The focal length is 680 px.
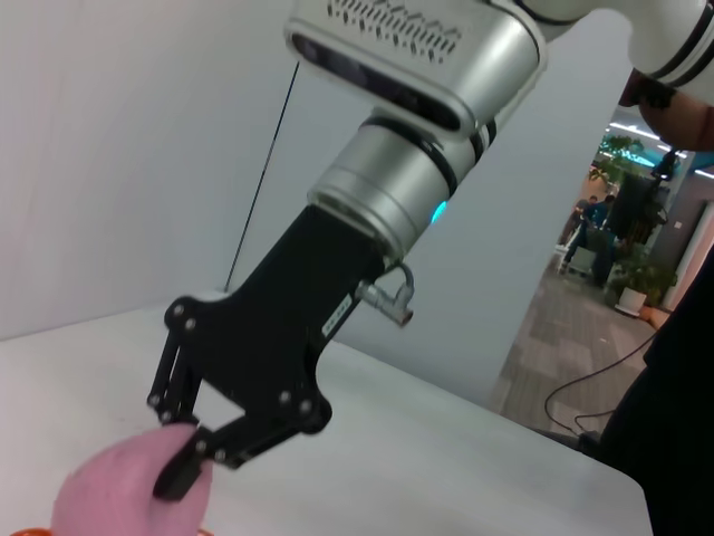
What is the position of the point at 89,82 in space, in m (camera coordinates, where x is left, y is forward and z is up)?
(0.208, 0.549, 0.152)

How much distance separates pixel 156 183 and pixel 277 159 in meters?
0.238

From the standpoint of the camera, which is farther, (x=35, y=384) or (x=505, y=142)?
(x=505, y=142)

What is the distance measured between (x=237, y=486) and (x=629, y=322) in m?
5.382

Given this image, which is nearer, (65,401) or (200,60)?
(65,401)

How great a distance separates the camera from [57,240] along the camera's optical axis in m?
0.587

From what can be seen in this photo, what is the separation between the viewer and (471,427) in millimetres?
758

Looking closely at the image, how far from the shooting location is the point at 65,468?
44.3cm

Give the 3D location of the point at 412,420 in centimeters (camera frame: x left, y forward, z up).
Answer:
(-6.6, 71.7, -15.7)

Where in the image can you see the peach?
[117, 496]

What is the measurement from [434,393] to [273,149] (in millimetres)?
376

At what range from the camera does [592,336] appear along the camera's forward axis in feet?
14.548

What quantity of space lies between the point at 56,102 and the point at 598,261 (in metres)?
5.157

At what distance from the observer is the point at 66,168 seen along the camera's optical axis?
56.2cm

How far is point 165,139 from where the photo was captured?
67.2cm

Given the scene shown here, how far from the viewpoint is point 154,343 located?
2.227 ft

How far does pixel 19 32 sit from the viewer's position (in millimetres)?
469

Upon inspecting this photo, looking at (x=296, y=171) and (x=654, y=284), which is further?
(x=654, y=284)
